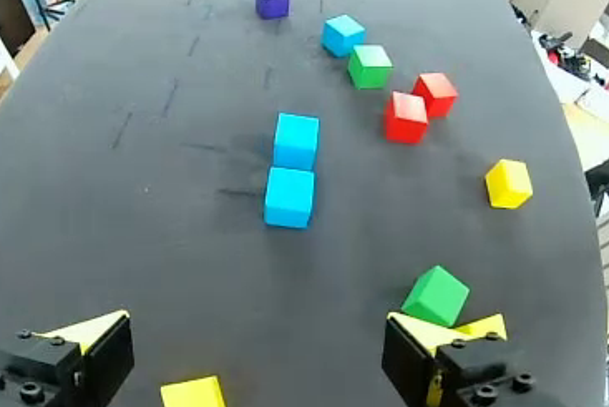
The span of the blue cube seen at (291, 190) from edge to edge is 0.03 m.
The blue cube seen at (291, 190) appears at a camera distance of 0.23 m.
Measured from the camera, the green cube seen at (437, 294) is 0.19 m away.
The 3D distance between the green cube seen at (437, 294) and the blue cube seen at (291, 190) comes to 0.12 m.
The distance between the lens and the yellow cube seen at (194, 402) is 0.17 m.
